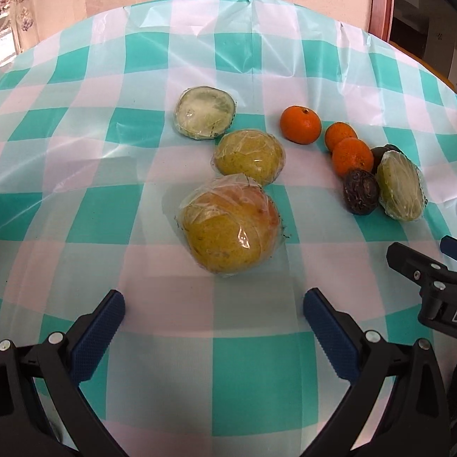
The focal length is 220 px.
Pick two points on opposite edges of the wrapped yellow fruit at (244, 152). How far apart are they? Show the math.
Physical span ≈ 5.9 cm
Endpoints: (216, 145), (284, 164)
Apparent span = √((284 - 216)² + (164 - 145)²) = 71 px
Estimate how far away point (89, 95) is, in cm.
18.7
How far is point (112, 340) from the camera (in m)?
0.10
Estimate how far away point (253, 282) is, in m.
0.12
